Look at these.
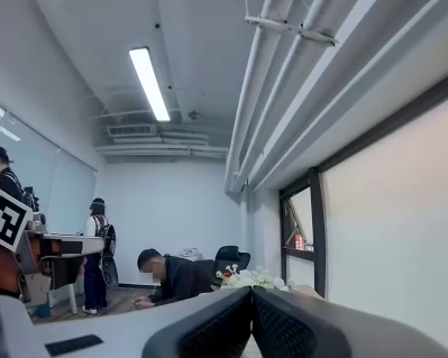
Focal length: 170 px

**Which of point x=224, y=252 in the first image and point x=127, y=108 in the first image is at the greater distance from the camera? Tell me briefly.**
Point x=127, y=108 in the first image lies farther out.

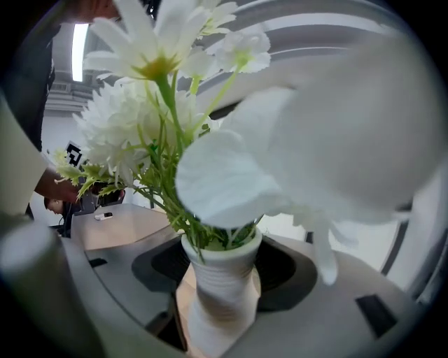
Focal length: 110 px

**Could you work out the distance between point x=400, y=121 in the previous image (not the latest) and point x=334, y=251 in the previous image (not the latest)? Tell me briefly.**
Best guess: 3.6 ft.

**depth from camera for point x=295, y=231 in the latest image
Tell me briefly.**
Roughly 2.3 ft.

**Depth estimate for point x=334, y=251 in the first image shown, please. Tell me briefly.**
I'd say 3.8 ft.

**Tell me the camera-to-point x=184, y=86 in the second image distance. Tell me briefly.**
2.7 ft or so.

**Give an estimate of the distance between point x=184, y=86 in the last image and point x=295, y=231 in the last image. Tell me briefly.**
It comes to 5.4 ft.

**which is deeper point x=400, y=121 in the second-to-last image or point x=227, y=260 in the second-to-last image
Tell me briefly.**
Point x=227, y=260 in the second-to-last image is the more distant one.

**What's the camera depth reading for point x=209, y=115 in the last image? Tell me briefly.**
Depth: 3.4 ft.

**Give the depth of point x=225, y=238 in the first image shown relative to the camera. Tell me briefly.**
It's 10.0 ft away.

